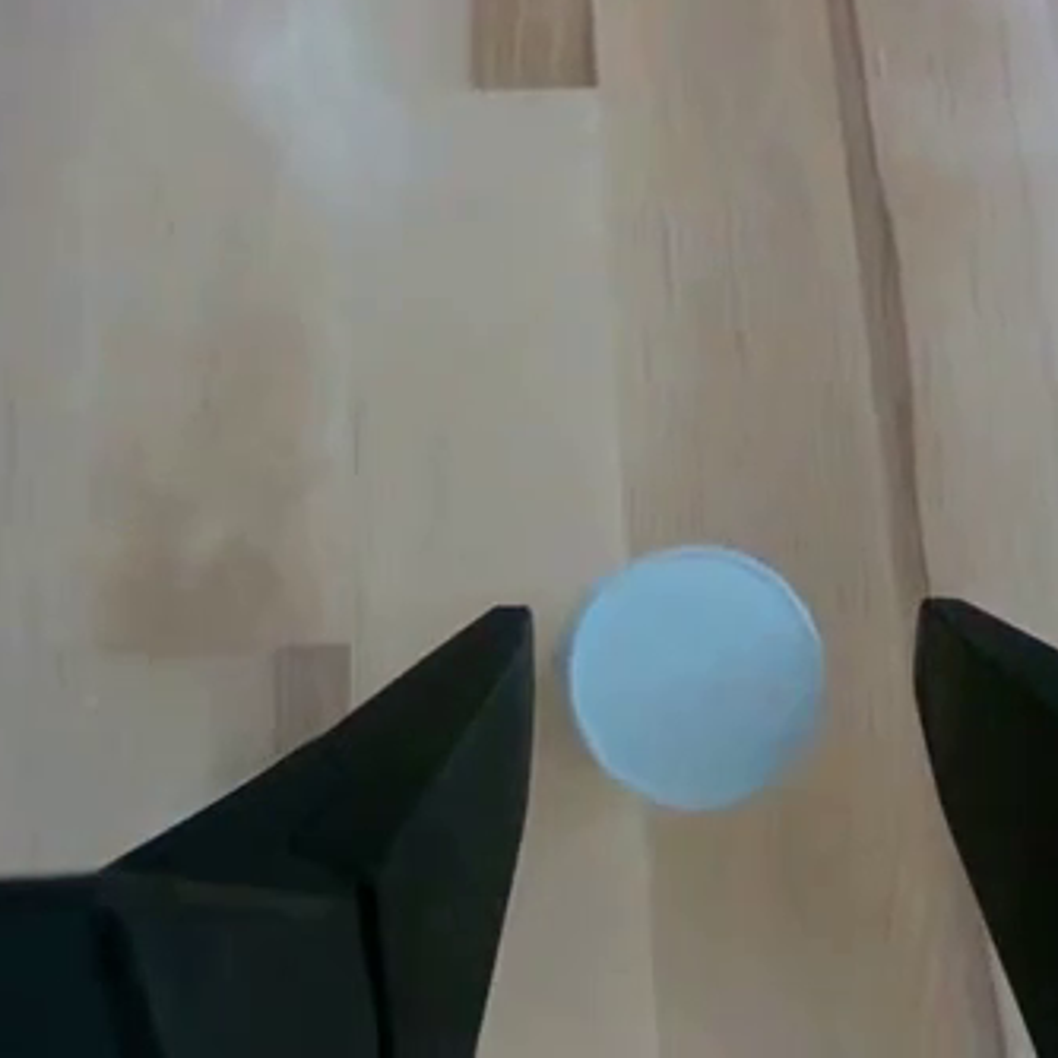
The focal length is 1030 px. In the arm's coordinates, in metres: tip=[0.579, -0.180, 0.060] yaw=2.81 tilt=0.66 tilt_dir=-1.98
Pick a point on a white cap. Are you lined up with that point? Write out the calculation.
White cap: at (695, 679)
Where the gripper would land if lowered vertically: (752, 656)
Gap right in the picture ≈ -0.006 m
Gap up in the picture ≈ -0.003 m
Picture right, in the arm's axes = (cos(yaw), sin(yaw)) = (cos(2.81), sin(2.81)) = (-0.946, 0.326)
Picture up, in the arm's axes = (-sin(yaw), cos(yaw)) = (-0.326, -0.946)
Move = gap right × picture right + gap up × picture up = -0.006 × (-0.946, 0.326) + (-0.003) × (-0.326, -0.946) = (0.007, 0.001) m
Goal = tip + move = (0.579, -0.180) + (0.007, 0.001) = (0.586, -0.179) m
Length of the move = √(0.007² + 0.001²) = 0.007 m
Lined up (within 0.02 m)? 0.007 < 0.02, so yes
